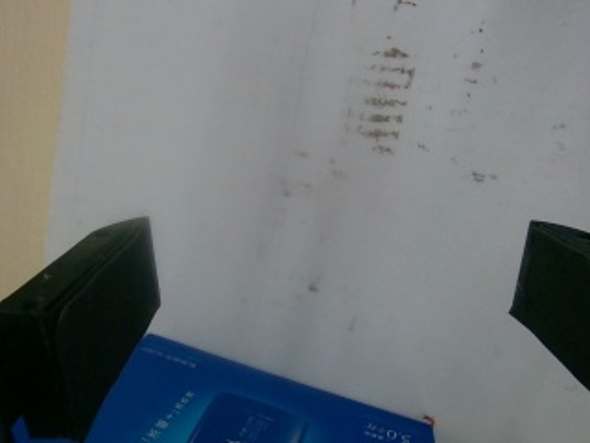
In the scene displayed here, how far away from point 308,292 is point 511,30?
0.230 metres

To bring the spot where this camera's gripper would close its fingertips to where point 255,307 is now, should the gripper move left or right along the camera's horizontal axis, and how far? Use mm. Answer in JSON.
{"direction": "left", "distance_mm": 42}

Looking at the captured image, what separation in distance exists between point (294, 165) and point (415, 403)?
0.670 ft

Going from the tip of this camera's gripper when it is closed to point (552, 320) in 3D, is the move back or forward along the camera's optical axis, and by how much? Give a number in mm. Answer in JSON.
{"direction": "back", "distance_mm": 29}

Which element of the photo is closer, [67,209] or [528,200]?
[528,200]

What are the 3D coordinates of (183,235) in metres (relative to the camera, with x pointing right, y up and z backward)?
(-0.092, -0.011, -0.328)

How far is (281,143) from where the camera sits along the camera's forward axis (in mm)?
302

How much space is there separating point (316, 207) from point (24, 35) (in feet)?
1.020

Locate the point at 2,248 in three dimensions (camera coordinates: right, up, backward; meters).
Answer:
(-0.290, -0.026, -0.391)

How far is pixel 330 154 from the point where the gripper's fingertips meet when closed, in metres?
0.193

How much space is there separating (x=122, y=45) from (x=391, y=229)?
0.850ft

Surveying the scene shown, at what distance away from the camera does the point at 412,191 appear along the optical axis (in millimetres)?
287

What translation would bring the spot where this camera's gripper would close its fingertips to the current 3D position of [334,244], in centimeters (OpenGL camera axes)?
(2.0, -1.1, -19.1)

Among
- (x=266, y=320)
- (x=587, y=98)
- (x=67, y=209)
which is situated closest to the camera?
(x=587, y=98)

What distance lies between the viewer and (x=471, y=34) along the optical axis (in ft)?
0.877

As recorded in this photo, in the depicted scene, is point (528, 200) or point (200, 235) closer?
point (528, 200)

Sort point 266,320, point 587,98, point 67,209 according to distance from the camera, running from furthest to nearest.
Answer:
point 67,209, point 266,320, point 587,98

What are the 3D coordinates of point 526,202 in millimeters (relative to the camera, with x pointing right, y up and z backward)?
(158, 13, -273)

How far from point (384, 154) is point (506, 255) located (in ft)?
0.364

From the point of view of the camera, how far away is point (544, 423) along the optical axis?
11.30 inches

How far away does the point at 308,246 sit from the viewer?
12.11 inches

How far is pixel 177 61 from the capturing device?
1.023 feet

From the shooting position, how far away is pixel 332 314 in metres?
0.310

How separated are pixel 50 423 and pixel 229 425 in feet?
0.703

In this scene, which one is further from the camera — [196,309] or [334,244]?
[196,309]

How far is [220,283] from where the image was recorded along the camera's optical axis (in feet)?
1.071

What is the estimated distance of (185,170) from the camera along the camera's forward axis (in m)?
0.321
